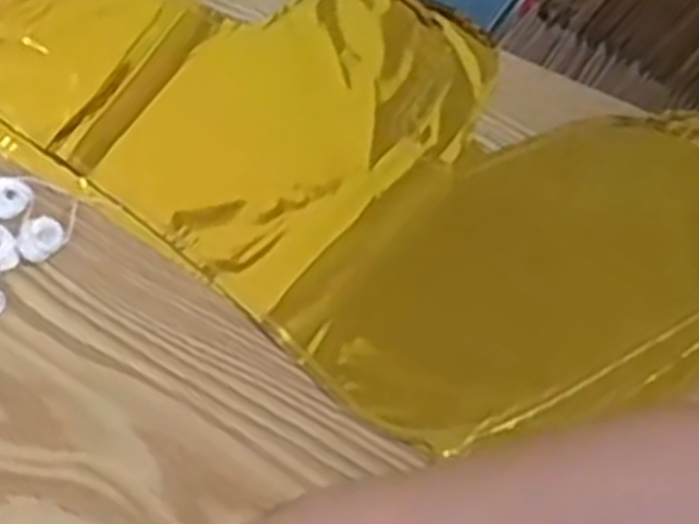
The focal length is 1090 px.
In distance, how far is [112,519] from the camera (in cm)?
45.7

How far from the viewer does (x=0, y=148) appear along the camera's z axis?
55.4cm

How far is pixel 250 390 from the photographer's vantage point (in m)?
0.49

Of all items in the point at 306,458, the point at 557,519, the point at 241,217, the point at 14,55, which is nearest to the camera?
the point at 557,519

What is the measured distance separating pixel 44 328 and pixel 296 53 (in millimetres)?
203

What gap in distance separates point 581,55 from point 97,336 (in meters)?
0.57

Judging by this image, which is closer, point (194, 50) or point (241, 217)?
point (241, 217)

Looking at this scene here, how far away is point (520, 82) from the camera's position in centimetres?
58.2

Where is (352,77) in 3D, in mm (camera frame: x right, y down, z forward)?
(1, -98, 573)

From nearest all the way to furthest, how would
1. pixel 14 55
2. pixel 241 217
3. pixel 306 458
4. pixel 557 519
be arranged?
pixel 557 519
pixel 306 458
pixel 241 217
pixel 14 55

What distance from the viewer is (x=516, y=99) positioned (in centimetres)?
57.5

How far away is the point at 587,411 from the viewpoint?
480mm

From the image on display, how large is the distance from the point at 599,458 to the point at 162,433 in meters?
0.18

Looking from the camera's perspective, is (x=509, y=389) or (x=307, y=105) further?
(x=307, y=105)

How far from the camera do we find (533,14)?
3.072 ft

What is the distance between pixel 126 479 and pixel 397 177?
0.20 metres

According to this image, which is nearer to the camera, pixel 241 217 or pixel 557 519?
pixel 557 519

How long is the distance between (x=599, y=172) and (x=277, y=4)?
20.2 cm

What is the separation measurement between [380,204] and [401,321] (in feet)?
0.22

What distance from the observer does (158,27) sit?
585 mm

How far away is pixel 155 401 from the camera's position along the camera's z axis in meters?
0.48

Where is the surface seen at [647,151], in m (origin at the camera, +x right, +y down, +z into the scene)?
(0.148, -0.055, 0.548)

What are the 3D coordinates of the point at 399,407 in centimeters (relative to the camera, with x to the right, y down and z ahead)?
(2.1, 6.3, 47.9)
